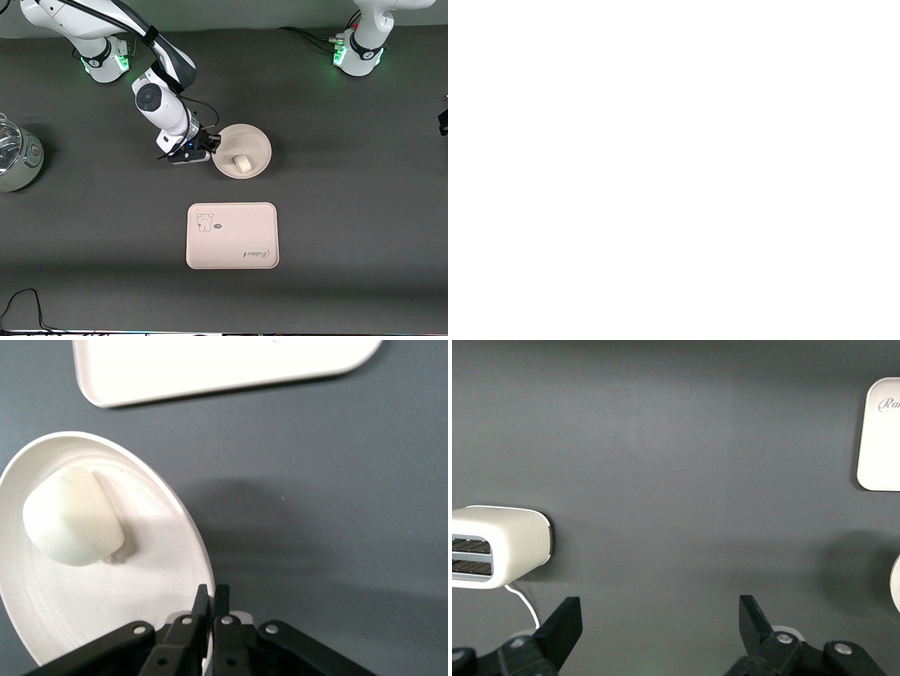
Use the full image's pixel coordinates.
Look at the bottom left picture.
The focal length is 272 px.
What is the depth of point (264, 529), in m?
0.269
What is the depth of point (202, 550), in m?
0.145
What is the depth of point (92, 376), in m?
0.304
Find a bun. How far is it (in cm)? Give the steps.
Location: (74, 515)
Edges: (46, 479), (95, 561)
Size in pixels = √((95 − 46)² + (561 − 479)²) = 96 px
Actual size ≈ 5.9 cm
Distance = focal length × actual size / size in pixels = 272 × 5.9 / 96 = 16.7 cm
